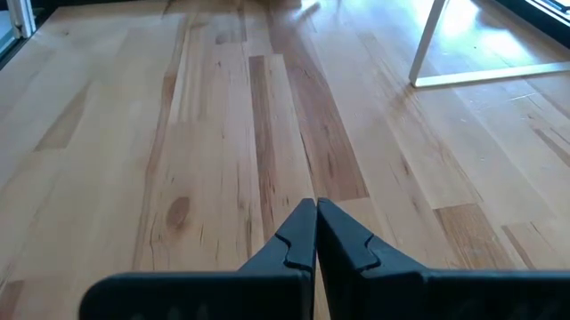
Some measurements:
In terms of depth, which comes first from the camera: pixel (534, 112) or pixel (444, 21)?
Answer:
Pixel (534, 112).
